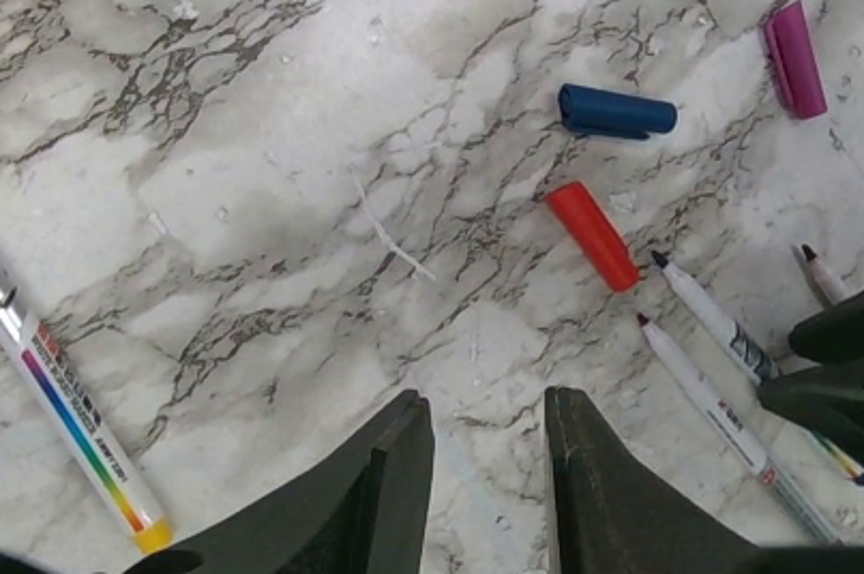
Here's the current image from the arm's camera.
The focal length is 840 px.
1. How far is the yellow-capped pen @ (5, 305) displaced sideways from the gripper fingers? In centimeters, please. Round it.
About 12 cm to the left, I think.
2. Side of the blue cap @ (616, 108) with respect to the end effector: left or right?
The blue cap @ (616, 108)? right.
3. How far away does the blue cap @ (616, 108) sit from the point where this was shot? In centimeters, please. Round it.
27 cm, roughly.
